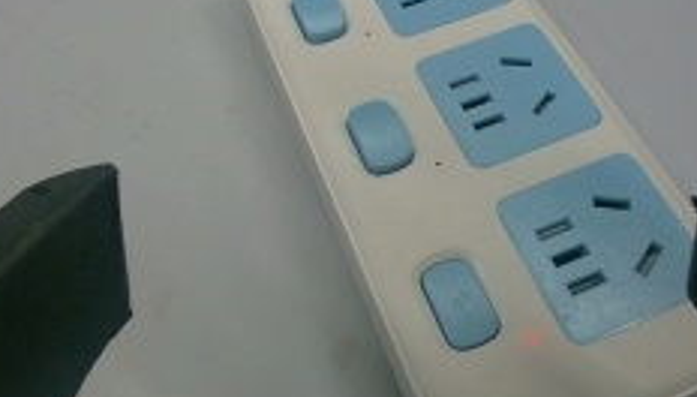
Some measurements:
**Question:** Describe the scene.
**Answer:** A power strip with switches and sockets lies diagonally on a plain, light grey surface. A small indicator light glows near the closest switch. Dark gripper parts are visible at the left and right edges.

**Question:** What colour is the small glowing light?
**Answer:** Red

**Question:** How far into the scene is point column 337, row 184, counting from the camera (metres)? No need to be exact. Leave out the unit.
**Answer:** 0.15

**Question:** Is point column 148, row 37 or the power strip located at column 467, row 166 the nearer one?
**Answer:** power strip located at column 467, row 166

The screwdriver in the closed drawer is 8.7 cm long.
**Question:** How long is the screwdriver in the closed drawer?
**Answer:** 8.7 cm

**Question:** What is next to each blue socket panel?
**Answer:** A blue switch button is next to each socket panel.

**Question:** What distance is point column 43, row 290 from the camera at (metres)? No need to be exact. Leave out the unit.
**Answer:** 0.08

